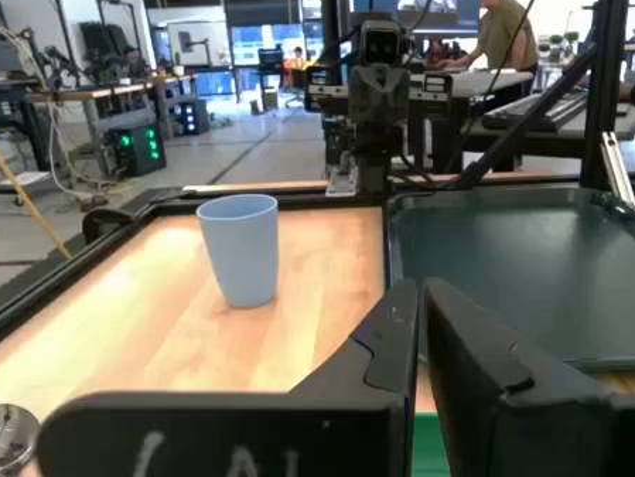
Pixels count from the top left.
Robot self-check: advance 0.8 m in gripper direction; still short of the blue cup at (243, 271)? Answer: Nope.
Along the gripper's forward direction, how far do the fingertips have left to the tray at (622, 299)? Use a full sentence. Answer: The remaining forward travel before the fingers are even with the tray at (622, 299) is 30.8 cm.
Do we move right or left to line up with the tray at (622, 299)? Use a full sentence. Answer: In the photo, the tray at (622, 299) is found to the right of the gripper.
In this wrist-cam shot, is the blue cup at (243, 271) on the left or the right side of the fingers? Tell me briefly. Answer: The blue cup at (243, 271) lies to the gripper's left.
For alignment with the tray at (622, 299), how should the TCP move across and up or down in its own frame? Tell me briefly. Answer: Shift 23.8 cm right and 16.9 cm down.
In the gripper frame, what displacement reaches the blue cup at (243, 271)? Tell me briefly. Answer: Go 14.2 cm left, 14.2 cm down and 31.8 cm forward.
